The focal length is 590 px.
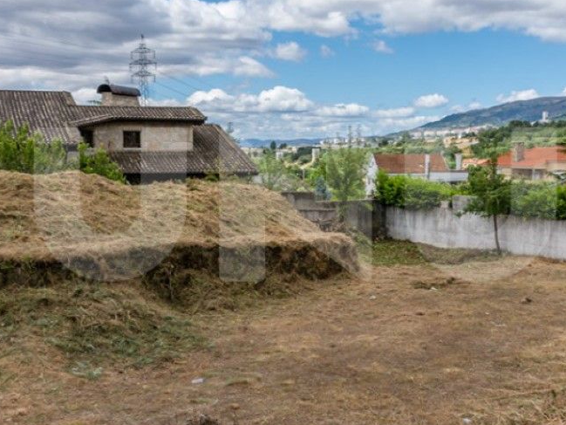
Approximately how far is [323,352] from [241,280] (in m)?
2.70

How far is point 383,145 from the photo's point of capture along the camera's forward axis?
76.5ft

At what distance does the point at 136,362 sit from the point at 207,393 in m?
1.16

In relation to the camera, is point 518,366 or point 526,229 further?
point 526,229

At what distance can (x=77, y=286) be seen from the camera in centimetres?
678

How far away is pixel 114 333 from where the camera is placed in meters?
6.29

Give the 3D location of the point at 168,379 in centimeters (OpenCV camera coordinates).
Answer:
(-104, 152, 540)

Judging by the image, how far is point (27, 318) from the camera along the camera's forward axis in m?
6.10

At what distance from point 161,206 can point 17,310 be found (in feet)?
11.2

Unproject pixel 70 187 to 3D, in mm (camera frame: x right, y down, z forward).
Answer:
(-3249, -388, 9014)

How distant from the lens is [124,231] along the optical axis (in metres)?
8.20

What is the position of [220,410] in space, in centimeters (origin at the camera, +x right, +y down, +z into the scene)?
(-48, 153, 455)

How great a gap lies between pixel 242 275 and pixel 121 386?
3602 mm

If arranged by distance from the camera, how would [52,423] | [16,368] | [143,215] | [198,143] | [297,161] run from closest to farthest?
[52,423]
[16,368]
[143,215]
[198,143]
[297,161]

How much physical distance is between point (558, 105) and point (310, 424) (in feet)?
173

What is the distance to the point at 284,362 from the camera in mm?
5788

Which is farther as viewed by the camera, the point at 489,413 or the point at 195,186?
the point at 195,186

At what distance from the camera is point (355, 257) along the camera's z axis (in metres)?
10.6

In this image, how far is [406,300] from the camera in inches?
336

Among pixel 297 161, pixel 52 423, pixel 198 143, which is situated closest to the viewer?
pixel 52 423

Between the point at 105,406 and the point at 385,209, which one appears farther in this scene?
the point at 385,209

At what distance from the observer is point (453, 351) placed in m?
6.14

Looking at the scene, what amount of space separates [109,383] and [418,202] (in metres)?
11.7
